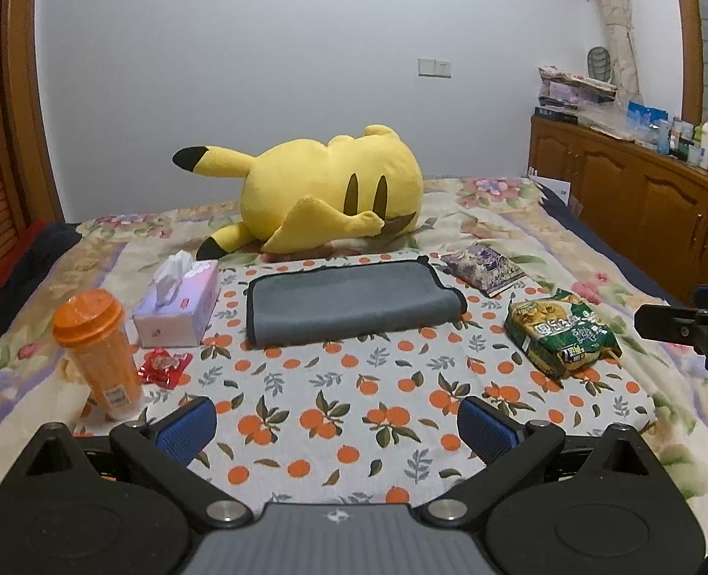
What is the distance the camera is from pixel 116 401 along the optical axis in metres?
0.339

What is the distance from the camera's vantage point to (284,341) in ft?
1.570

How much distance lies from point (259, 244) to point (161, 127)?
121.2 centimetres

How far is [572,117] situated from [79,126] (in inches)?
97.18

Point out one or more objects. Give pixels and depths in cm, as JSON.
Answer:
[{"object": "green snack bag", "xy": [563, 337], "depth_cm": 42.5}, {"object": "purple packet", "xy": [485, 267], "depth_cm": 61.8}, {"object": "red wrapper", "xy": [165, 365], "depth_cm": 42.0}, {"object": "grey towel", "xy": [344, 305], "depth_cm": 53.9}, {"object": "orange-print cloth", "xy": [336, 408], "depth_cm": 38.7}, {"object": "orange cup", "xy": [99, 353], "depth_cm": 30.4}]

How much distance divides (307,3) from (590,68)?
1637 mm

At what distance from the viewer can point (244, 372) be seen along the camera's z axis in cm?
43.4

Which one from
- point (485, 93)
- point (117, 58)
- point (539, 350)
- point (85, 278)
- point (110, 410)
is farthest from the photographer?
point (485, 93)

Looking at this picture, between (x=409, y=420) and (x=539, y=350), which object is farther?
(x=539, y=350)

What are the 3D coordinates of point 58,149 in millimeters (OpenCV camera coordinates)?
(-1521, -758, 1404)

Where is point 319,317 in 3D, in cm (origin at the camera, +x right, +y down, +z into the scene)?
(-4.5, 4.0, 49.9)

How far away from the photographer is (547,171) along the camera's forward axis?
1783 millimetres

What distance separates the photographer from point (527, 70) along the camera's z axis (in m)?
1.669

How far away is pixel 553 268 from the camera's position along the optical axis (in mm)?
713

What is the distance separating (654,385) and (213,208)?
3.668ft

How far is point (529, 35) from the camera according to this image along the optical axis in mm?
1562

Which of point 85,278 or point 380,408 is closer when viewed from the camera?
point 380,408

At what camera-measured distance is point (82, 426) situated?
0.333m
